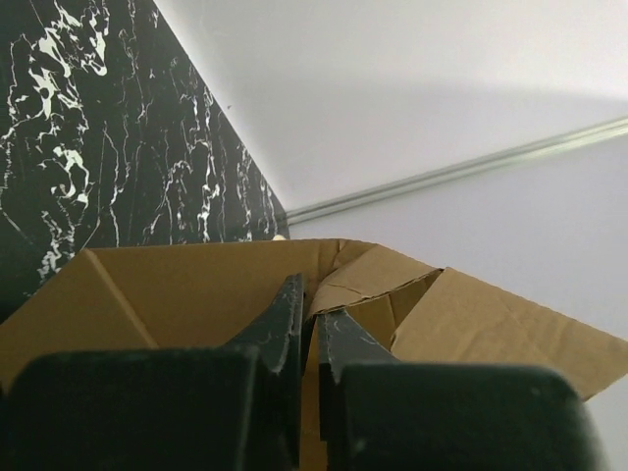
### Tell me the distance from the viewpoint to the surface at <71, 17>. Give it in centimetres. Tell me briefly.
The distance from the camera to the surface at <71, 17> is 30.6cm.

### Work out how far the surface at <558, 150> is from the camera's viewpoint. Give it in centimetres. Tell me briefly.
The distance between the lens and the surface at <558, 150> is 87.4cm.

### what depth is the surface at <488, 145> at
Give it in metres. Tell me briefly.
The surface at <488, 145> lies at roughly 0.861m from the camera.

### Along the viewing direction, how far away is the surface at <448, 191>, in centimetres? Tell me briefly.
The distance between the lens and the surface at <448, 191> is 90.6cm.

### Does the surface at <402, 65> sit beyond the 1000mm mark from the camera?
No.

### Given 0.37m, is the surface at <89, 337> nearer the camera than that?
Yes.

